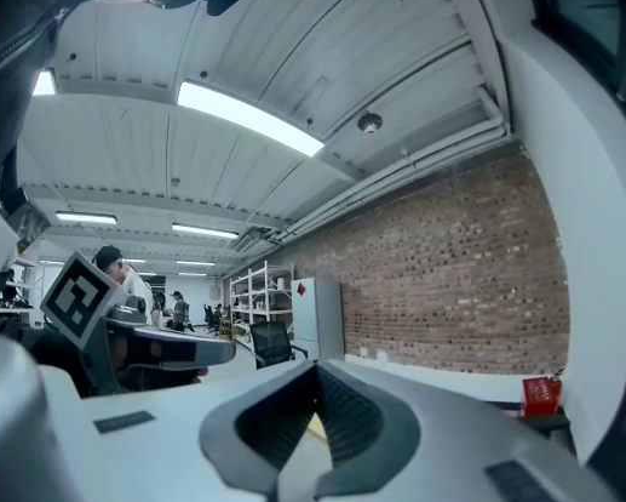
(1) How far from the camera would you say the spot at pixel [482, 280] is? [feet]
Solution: 4.2
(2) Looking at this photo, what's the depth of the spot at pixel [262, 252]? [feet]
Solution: 15.3
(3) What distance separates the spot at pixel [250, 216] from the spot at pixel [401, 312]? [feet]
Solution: 8.9
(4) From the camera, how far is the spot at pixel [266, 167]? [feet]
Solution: 7.1
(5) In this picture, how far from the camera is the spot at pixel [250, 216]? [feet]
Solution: 9.9
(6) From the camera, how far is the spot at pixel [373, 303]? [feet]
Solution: 7.2
